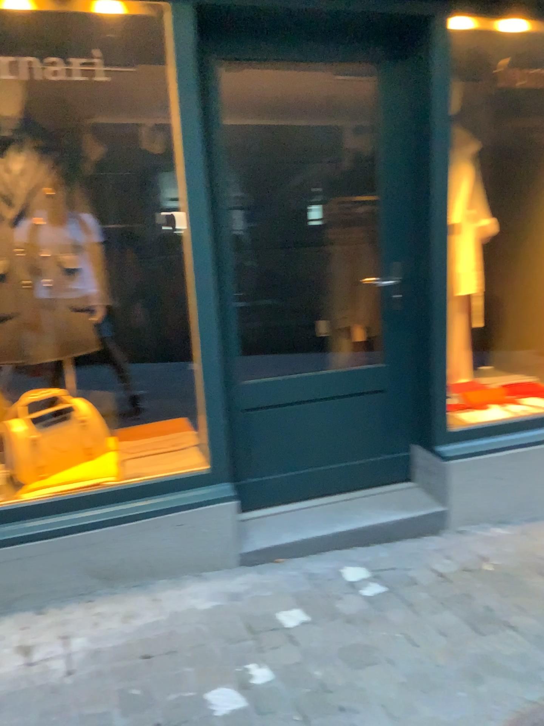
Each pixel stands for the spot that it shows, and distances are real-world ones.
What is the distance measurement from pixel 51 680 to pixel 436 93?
7.93 ft

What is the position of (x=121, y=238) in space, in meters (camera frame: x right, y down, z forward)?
(-0.53, -0.42, 2.13)

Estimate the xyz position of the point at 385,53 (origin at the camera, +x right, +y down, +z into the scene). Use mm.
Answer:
(459, -1207, 2404)

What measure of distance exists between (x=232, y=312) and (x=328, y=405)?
614mm

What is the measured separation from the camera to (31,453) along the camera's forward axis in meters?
2.33

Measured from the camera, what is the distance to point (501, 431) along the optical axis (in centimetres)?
262

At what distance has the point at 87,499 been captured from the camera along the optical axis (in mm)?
2213

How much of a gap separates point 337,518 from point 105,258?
140 cm

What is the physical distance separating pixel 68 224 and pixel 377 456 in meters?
1.66

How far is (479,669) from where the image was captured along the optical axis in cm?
174

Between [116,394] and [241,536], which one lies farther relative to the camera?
[116,394]

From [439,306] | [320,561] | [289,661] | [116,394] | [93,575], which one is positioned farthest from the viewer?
[116,394]

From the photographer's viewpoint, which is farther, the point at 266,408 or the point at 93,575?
the point at 266,408

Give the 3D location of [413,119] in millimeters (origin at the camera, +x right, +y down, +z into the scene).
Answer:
(591, -975, 2480)

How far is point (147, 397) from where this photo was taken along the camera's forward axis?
2945 mm

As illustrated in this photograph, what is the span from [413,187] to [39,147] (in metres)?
1.48

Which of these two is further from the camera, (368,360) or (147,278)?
(368,360)

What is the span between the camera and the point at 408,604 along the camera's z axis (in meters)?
2.05

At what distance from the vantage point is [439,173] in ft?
7.89

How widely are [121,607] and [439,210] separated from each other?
6.32 feet

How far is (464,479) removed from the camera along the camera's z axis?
2.56 metres

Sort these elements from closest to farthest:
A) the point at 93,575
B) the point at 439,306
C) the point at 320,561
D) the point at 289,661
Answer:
the point at 289,661
the point at 93,575
the point at 320,561
the point at 439,306

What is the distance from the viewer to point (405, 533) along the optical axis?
8.19 ft
